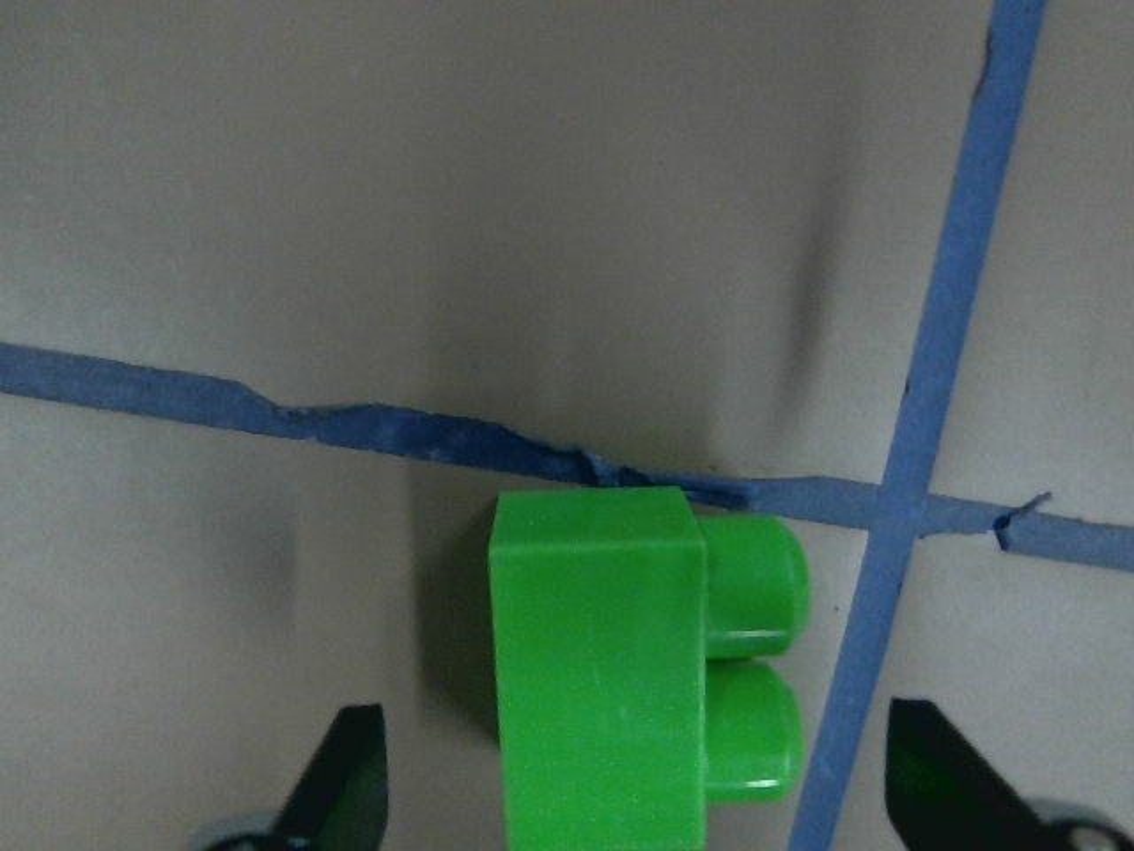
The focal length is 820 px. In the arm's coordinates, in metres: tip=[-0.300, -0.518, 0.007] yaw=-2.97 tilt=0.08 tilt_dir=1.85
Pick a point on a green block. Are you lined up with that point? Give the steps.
Green block: pixel (631, 603)
Going straight down, the gripper lands at: (633, 728)
Gap right in the picture ≈ -0.002 m
Gap up in the picture ≈ 0.032 m
Picture right, in the arm's axes = (cos(yaw), sin(yaw)) = (cos(-2.97), sin(-2.97)) = (-0.985, -0.171)
Picture up, in the arm's axes = (-sin(yaw), cos(yaw)) = (0.171, -0.985)
Move = gap right · picture right + gap up · picture up = -0.002 · (-0.985, -0.171) + 0.032 · (0.171, -0.985) = (0.007, -0.031) m
Goal = tip + move = (-0.300, -0.518) + (0.007, -0.031) = (-0.293, -0.549) m
Length of the move = √(0.007² + (-0.031)²) = 0.032 m
Lined up (within 0.02 m)? 0.032 ≥ 0.02, so no
